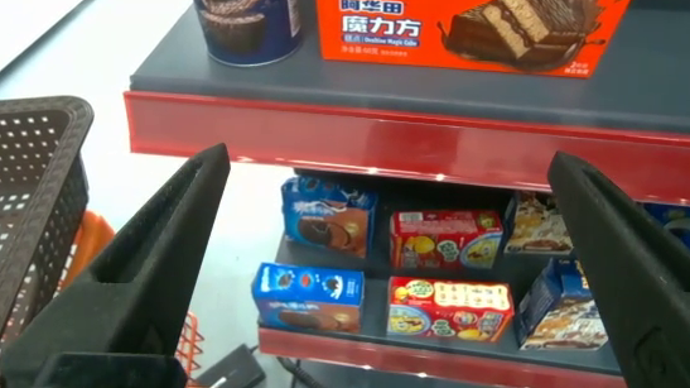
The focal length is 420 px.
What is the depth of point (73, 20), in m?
2.188
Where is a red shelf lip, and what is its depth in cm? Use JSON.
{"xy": [674, 168], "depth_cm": 22.9}
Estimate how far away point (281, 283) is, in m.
0.515
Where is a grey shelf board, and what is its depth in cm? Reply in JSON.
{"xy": [671, 85], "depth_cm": 25.0}
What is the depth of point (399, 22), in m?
0.242
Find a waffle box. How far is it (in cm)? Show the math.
Position in the image: (497, 12)
Opposite edges: (319, 15), (622, 15)
Apparent size = 622 − 319 = 303 px
Physical size ≈ 16.8 cm
Distance = focal length × physical size ÷ apparent size = 420 × 16.8 ÷ 303 = 23.3 cm
